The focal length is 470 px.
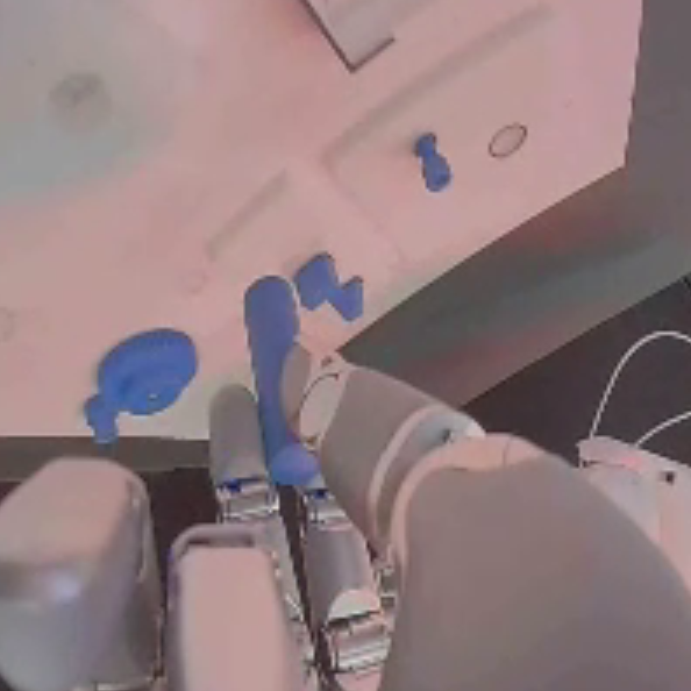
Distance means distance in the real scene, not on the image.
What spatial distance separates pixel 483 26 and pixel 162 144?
130 mm

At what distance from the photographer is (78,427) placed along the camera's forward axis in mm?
308

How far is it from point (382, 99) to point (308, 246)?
8.2 cm

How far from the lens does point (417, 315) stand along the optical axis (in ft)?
1.36

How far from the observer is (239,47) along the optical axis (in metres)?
0.16

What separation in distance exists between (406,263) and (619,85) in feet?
0.53

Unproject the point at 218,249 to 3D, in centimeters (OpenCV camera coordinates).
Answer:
(-6.4, -4.0, 24.4)

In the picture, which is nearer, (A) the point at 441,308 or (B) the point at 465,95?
(B) the point at 465,95

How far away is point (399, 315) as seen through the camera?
40.0cm

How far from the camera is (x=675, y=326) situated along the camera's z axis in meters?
0.64

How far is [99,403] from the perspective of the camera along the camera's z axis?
0.952 ft

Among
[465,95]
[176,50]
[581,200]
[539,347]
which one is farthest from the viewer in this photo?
[539,347]

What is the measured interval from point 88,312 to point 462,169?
0.20 m

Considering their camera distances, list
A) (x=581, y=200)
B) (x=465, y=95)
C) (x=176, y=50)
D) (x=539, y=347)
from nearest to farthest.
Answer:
(x=176, y=50)
(x=465, y=95)
(x=581, y=200)
(x=539, y=347)

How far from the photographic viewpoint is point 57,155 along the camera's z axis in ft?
0.53

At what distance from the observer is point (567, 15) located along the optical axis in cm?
19.2

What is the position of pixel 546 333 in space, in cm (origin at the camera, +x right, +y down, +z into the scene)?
(26.5, -2.3, 61.2)

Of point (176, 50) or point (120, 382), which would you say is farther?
point (120, 382)

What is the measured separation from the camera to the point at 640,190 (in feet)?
1.17

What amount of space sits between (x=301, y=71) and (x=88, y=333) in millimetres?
153

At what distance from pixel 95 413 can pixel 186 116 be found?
17.5 cm

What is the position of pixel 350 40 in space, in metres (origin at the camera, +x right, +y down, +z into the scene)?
(-0.001, -0.082, 0.155)

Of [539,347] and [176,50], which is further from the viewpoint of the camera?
[539,347]
